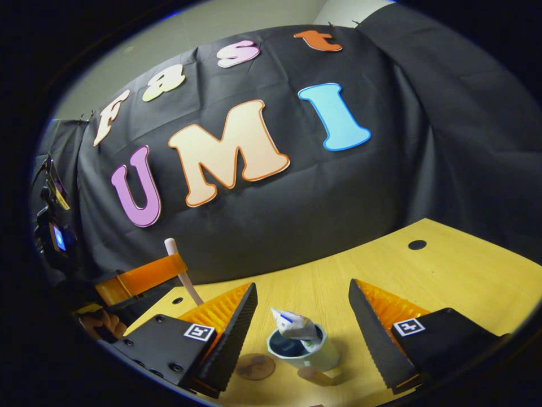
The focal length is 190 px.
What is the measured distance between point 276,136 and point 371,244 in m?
0.490

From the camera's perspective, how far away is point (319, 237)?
550 millimetres

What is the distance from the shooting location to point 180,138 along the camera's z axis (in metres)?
0.526

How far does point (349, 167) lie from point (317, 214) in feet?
0.631

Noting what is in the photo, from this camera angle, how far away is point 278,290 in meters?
0.452

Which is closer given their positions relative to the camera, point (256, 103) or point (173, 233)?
point (256, 103)

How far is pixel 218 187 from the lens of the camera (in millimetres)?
546

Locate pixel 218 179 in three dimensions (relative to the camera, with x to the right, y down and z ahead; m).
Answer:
(-0.163, -0.083, 0.541)

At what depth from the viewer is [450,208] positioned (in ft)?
1.487

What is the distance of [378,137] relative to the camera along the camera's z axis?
479mm

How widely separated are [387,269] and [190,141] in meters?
0.710

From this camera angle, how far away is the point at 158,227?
57.6 centimetres

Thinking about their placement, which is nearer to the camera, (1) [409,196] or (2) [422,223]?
(2) [422,223]

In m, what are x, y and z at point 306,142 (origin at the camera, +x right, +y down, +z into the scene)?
(0.101, -0.209, 0.513)

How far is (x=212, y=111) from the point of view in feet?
1.699

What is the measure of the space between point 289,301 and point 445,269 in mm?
378

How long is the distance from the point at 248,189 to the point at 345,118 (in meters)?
0.400

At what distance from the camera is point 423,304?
0.590ft

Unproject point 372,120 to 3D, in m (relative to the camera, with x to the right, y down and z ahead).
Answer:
(0.324, -0.322, 0.474)

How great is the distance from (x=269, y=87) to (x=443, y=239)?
76.3 centimetres
